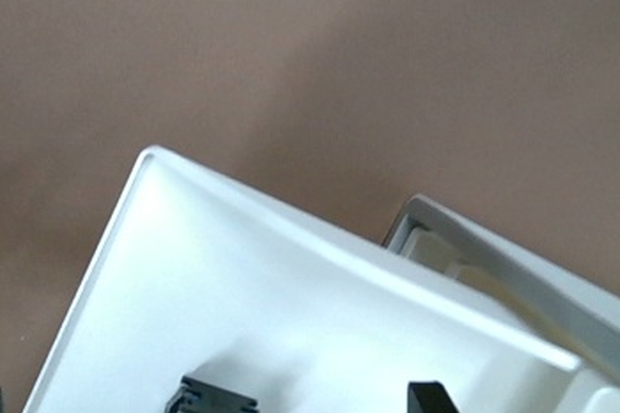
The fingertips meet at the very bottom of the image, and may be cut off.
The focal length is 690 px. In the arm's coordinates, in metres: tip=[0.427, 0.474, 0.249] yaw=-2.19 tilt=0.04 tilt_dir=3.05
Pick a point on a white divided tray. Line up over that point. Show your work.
White divided tray: at (217, 284)
Going straight down, the gripper lands at: (213, 263)
Error right in the image ≈ 0.001 m
Error up in the image ≈ -0.009 m
Image right, in the arm's axes = (cos(yaw), sin(yaw)) = (cos(-2.19), sin(-2.19)) = (-0.580, -0.814)
Image up, in the arm's axes = (-sin(yaw), cos(yaw)) = (0.814, -0.580)
Move = error right × image right + error up × image up = 0.001 × (-0.580, -0.814) + (-0.009) × (0.814, -0.580) = (-0.008, 0.004) m
Goal = tip + move = (0.427, 0.474) + (-0.008, 0.004) = (0.419, 0.478) m
Length of the move = √((-0.008)² + 0.004²) = 0.009 m
Lined up to begin with (within 0.02 m)? 0.009 < 0.02, so yes
